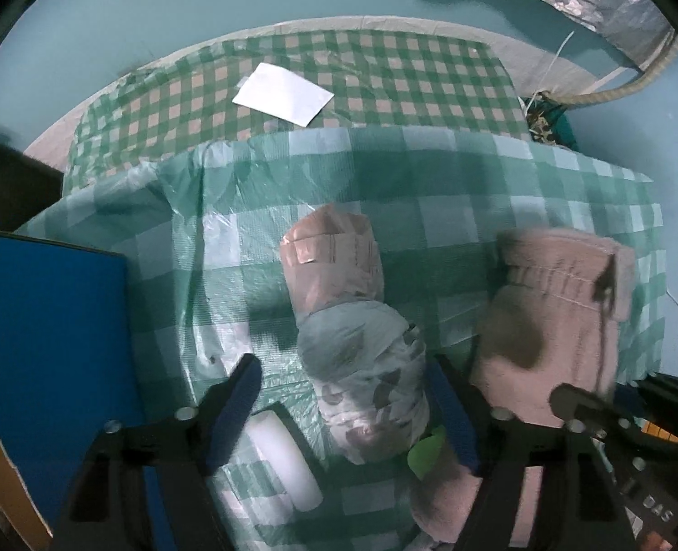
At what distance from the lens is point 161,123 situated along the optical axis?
47.2 cm

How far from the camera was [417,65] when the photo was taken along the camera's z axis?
50.3 centimetres

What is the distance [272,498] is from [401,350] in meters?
0.136

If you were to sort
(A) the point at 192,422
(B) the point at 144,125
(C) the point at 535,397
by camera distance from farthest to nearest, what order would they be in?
(B) the point at 144,125
(C) the point at 535,397
(A) the point at 192,422

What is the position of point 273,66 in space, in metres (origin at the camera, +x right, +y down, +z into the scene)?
(-0.141, -0.448, 0.461)

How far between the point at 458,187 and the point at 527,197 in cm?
5.8

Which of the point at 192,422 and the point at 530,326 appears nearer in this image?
the point at 192,422

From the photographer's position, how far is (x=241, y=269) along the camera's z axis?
14.1 cm

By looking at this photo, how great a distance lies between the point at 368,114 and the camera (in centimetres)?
49.5

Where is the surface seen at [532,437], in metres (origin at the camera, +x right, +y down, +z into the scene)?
(0.057, 0.048, 0.057)

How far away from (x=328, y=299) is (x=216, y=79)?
2.101 ft

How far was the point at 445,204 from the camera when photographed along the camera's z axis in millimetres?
151

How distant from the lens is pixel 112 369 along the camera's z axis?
0.109 meters

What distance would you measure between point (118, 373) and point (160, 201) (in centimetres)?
10.3

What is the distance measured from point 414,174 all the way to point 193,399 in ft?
0.599

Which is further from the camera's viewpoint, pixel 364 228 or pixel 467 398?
pixel 364 228

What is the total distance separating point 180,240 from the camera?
137mm

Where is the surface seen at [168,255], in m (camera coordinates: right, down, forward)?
(-0.097, -0.012, 0.137)

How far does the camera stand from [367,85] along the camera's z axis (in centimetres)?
49.4

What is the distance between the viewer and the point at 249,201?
0.465ft

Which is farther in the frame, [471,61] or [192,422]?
[471,61]

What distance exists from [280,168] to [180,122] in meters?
0.540

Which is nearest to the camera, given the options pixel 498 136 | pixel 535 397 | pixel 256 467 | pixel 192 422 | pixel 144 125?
pixel 192 422
